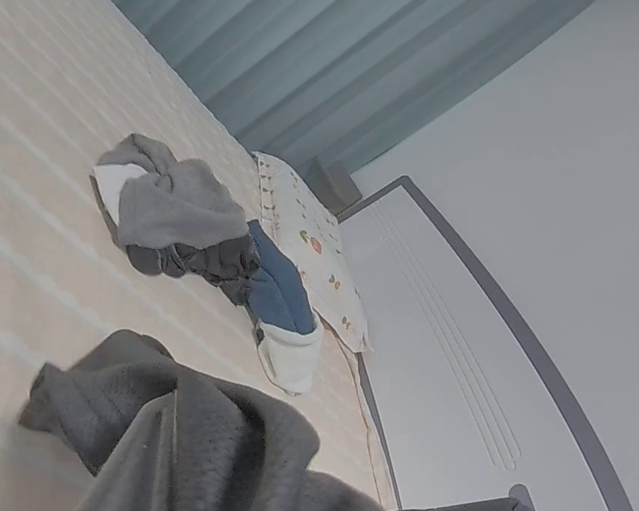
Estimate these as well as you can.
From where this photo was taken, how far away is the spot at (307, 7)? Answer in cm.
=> 140.4 centimeters
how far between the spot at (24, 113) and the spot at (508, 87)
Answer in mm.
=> 1871 millimeters
